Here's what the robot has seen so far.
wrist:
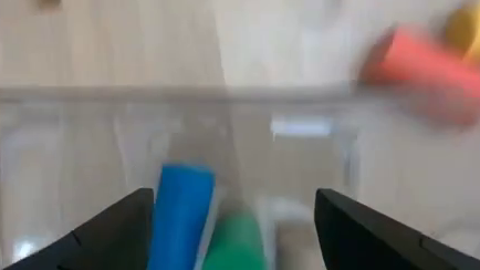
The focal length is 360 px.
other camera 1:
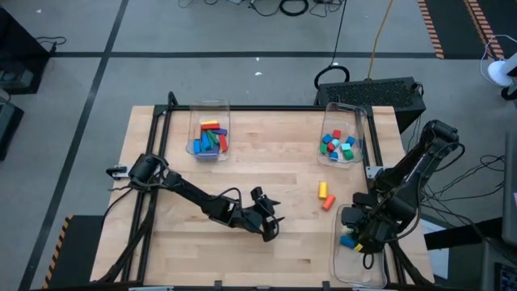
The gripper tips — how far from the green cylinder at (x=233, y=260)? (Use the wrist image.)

3.0 in

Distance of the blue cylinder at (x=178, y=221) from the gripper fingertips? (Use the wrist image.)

3.7 in

